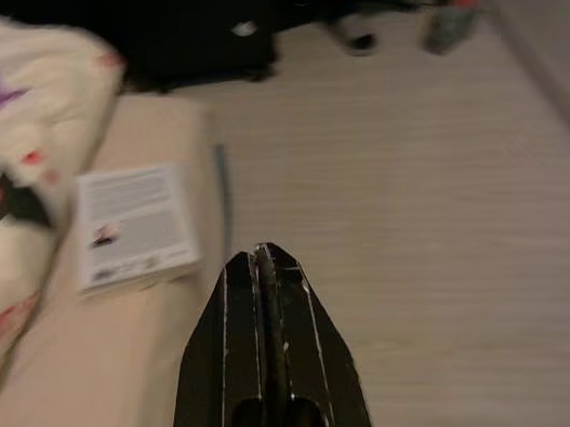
> How wide must the gripper open to fit around the white booklet at pixel 135,226, in cm?
14.4 centimeters
> how far away is the white booklet at pixel 135,226 from the low mattress at pixel 84,394
I need it in cm.
21.5 centimeters
> the low mattress at pixel 84,394 or the white booklet at pixel 135,226 nearer to camera
the low mattress
